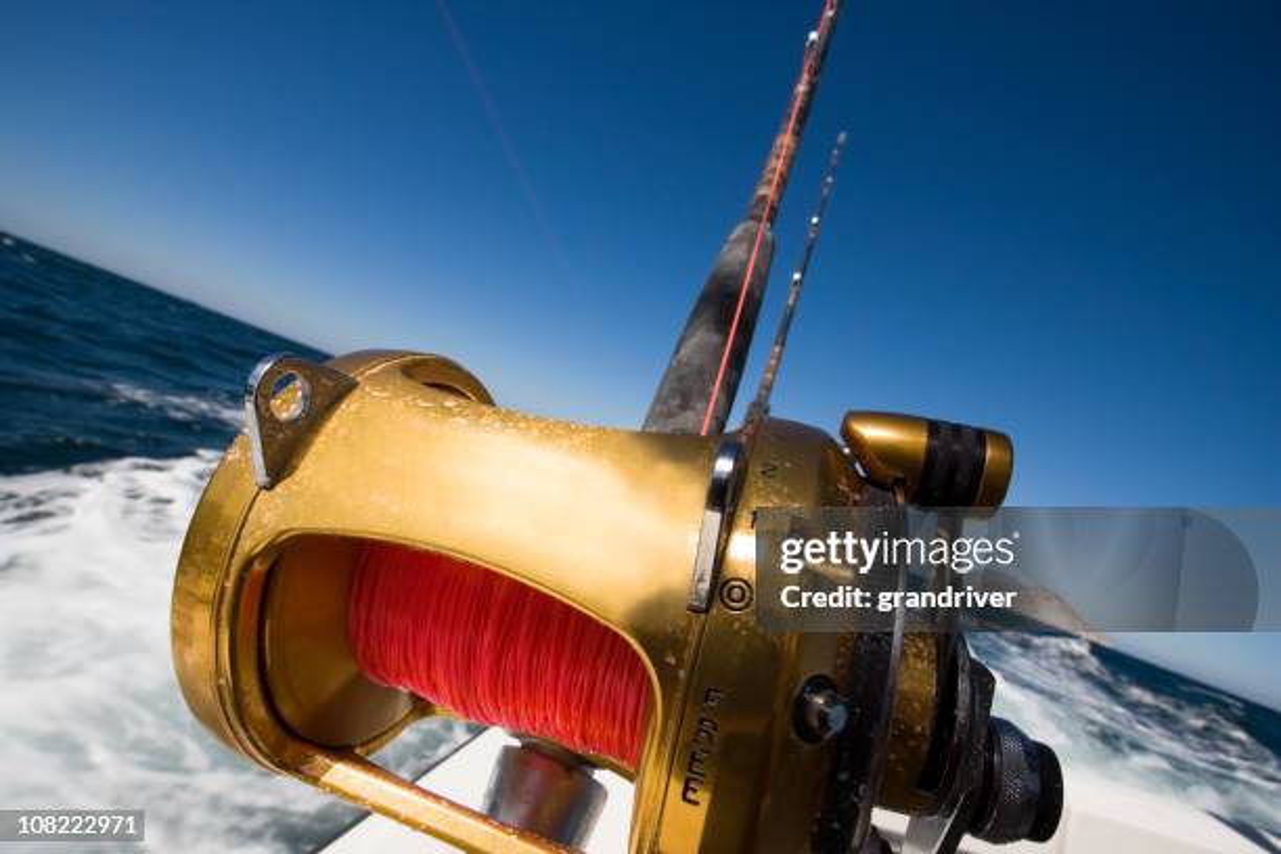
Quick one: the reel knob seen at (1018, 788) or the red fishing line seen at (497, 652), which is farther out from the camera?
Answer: the red fishing line
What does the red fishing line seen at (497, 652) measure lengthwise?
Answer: 7.1 centimeters
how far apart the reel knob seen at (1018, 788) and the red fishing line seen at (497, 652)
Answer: 10.7 centimeters
